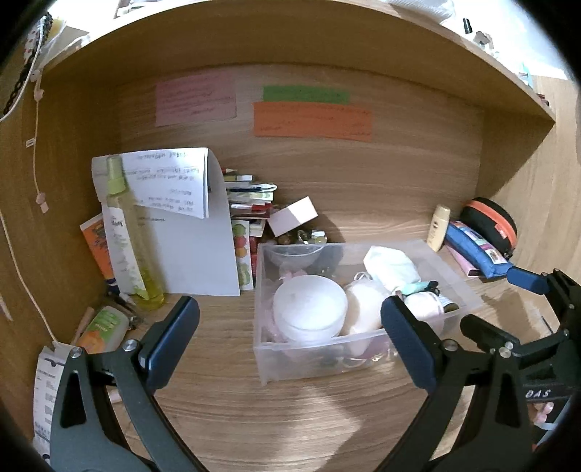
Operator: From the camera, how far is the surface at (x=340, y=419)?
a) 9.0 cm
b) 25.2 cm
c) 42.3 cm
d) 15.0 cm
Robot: d) 15.0 cm
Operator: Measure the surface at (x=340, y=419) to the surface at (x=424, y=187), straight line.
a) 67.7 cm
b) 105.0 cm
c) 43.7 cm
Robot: c) 43.7 cm
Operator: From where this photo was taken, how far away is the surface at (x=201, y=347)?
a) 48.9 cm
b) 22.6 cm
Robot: b) 22.6 cm
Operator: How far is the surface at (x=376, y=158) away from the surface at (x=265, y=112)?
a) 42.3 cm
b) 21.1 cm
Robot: b) 21.1 cm
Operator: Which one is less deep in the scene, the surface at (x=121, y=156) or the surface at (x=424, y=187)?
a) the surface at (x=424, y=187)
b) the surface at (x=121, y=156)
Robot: b) the surface at (x=121, y=156)
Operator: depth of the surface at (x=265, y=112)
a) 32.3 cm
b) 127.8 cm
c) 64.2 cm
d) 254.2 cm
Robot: a) 32.3 cm
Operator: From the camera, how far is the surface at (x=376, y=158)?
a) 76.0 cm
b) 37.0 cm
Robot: b) 37.0 cm
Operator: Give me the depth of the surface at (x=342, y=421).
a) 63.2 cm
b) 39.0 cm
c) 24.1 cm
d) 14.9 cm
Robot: d) 14.9 cm
